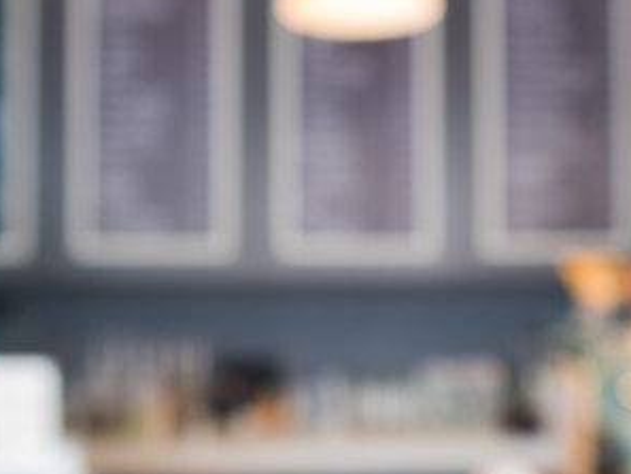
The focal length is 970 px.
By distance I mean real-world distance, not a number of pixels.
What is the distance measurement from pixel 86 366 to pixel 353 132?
1.39 m

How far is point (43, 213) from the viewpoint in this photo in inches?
134

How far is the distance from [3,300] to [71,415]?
0.49 m

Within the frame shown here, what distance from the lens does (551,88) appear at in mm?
3390

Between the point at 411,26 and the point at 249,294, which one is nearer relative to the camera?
the point at 411,26

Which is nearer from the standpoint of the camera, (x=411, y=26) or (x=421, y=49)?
(x=411, y=26)

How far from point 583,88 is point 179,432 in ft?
6.17

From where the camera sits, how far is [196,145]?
3.42 meters

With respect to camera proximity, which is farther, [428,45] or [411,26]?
[428,45]

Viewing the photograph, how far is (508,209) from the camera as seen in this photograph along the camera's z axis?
3390 mm

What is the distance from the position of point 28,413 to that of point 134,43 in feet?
6.00

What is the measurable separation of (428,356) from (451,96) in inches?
41.3

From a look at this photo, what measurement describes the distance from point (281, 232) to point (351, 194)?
0.28m

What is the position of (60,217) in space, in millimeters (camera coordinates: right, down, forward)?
(-879, -69, 3406)

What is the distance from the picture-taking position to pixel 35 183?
3.40m

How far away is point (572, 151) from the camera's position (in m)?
3.39

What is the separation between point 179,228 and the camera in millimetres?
3416

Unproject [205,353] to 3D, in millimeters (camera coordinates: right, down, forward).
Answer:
(-423, 447, 3800)

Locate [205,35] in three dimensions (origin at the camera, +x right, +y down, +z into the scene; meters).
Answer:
(-0.39, -0.71, 3.42)

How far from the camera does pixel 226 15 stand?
3.41 metres

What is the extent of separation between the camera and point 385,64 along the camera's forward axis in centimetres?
342
